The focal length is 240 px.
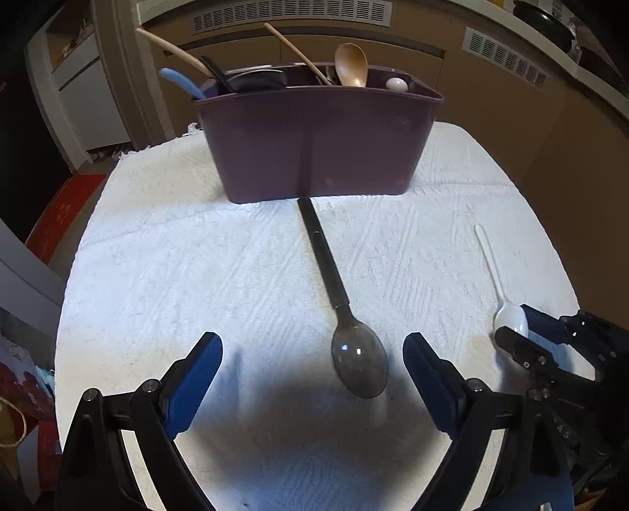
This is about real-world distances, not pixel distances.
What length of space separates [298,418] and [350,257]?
0.397 ft

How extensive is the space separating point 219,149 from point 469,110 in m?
0.710

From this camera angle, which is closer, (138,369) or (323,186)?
(138,369)

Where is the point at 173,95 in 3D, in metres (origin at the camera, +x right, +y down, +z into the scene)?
(-0.534, -0.657, 0.631)

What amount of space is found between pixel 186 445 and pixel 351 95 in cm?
25.7

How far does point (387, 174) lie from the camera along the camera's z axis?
198mm

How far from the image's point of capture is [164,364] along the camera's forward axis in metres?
0.138

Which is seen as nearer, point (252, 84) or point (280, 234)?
point (252, 84)

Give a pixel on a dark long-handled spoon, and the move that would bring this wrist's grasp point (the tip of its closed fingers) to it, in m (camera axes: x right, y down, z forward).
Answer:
(360, 362), offset (0.029, 0.023, 0.008)

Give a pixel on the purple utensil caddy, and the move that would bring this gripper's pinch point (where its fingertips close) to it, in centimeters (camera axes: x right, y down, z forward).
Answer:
[322,138], offset (0.7, -13.0, 3.0)

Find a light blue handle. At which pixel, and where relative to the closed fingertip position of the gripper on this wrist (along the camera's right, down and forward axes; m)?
[181, 81], offset (-0.084, -0.154, -0.028)

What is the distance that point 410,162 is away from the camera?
187mm

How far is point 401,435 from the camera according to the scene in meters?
0.119

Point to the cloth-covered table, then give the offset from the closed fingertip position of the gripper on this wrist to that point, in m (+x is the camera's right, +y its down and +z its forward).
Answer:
(197, 256), offset (-0.095, -0.044, 0.052)

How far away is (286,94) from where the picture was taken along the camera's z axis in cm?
12.6

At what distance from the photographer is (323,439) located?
12.0 centimetres

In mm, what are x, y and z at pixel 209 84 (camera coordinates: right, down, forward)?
(-84, -148, 141)

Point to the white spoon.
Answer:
(490,260)

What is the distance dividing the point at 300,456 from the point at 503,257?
0.246 metres

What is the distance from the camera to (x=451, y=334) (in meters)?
0.154

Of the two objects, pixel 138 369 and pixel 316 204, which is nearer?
pixel 138 369

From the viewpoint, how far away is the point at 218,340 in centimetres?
11.4
